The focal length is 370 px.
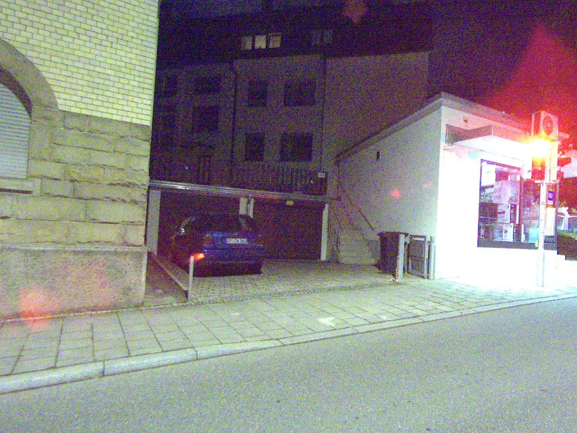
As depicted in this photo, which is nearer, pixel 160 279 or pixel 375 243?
pixel 160 279

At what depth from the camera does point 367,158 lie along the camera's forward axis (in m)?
13.1

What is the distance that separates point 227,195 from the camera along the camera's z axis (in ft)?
42.1

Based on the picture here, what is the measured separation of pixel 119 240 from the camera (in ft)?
18.6

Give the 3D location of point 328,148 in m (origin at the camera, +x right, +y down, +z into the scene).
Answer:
(1.91, -3.07, 17.47)

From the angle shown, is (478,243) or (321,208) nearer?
(478,243)

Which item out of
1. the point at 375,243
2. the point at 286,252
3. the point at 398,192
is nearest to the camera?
the point at 398,192

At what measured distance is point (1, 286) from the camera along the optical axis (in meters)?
5.01

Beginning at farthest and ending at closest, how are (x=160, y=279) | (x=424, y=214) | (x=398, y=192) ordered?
(x=398, y=192) > (x=424, y=214) > (x=160, y=279)

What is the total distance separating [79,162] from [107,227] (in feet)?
3.16

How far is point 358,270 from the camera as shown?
9.53m

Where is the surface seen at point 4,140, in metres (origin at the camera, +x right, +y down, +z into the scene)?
(-3.77, -0.97, 5.23)

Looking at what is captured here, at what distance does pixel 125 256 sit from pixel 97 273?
415mm

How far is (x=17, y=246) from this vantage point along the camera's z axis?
509 centimetres

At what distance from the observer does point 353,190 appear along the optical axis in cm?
1433

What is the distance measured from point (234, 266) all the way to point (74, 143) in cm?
507

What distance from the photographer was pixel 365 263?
10.9 metres

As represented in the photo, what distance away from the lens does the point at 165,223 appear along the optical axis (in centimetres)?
1227

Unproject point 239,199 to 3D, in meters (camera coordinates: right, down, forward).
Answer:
(-1.66, -0.54, 12.91)

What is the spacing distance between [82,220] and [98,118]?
142 centimetres

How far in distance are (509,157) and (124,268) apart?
9.93 metres

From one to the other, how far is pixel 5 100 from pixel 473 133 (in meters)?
8.41

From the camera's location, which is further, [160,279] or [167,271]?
[167,271]
